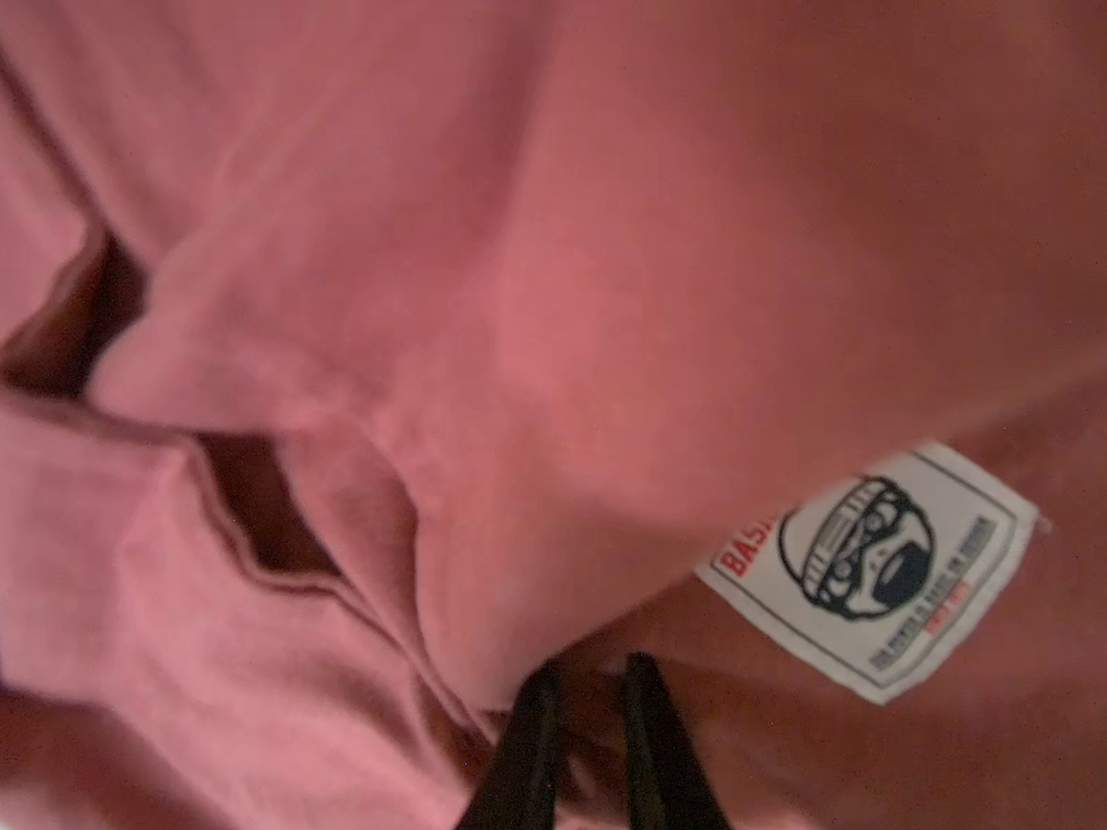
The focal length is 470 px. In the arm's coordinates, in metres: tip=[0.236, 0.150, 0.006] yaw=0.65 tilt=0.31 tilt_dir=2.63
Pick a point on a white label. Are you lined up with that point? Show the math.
White label: pixel (871, 571)
Spot straight below the gripper: (584, 681)
Offset right in the image ≈ 0.050 m
Offset up in the image ≈ 0.026 m
Image right, in the arm's axes = (cos(yaw), sin(yaw)) = (cos(0.65), sin(0.65)) = (0.796, 0.605)
Image up, in the arm's axes = (-sin(yaw), cos(yaw)) = (-0.605, 0.796)
Move = offset right * image right + offset up * image up = 0.050 * (0.796, 0.605) + 0.026 * (-0.605, 0.796) = (0.024, 0.051) m
Target = tip + move = (0.236, 0.150) + (0.024, 0.051) = (0.260, 0.201) m
Distance to move = sqrt(0.024^2 + 0.051^2) = 0.056 m
Lined up (within 0.02 m)? 0.056 >= 0.02, so no
